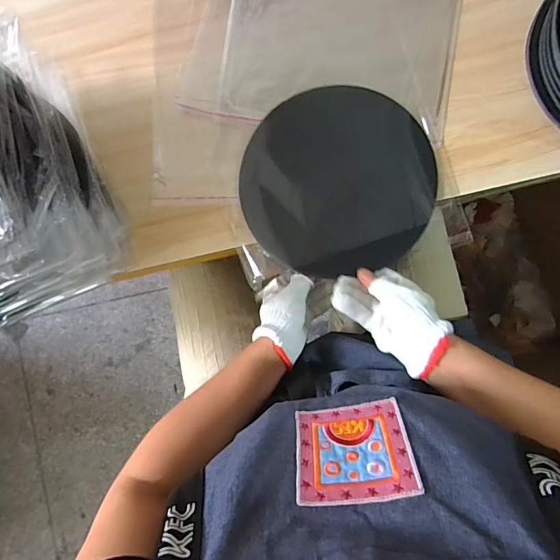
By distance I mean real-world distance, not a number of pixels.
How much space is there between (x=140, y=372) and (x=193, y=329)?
0.888 meters

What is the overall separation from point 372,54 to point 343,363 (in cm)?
39.2

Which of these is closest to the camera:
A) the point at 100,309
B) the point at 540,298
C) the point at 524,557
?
the point at 524,557

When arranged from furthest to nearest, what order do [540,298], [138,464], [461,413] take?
[540,298] > [138,464] > [461,413]

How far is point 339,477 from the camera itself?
0.891 ft

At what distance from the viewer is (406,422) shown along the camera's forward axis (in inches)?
11.58

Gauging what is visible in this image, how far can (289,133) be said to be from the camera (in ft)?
1.674

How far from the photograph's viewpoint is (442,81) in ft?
1.641

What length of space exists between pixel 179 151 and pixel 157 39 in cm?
15.6

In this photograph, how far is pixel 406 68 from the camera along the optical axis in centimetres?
50.0

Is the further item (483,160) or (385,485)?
(483,160)

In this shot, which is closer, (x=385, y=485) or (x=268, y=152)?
(x=385, y=485)

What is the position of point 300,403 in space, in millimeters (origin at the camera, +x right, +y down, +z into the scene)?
(18, 106, 336)

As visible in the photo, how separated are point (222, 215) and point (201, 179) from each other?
2.13 inches

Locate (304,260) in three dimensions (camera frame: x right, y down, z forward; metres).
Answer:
(0.032, -0.025, 0.507)

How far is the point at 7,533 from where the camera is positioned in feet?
4.498

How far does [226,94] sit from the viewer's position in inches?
20.41

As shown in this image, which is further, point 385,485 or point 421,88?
point 421,88

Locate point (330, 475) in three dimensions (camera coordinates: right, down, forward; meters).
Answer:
(0.035, 0.136, 0.273)

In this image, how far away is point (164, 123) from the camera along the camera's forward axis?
0.522m

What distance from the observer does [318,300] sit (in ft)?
1.715

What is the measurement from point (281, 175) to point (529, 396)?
0.367m

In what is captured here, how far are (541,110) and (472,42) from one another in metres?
0.122
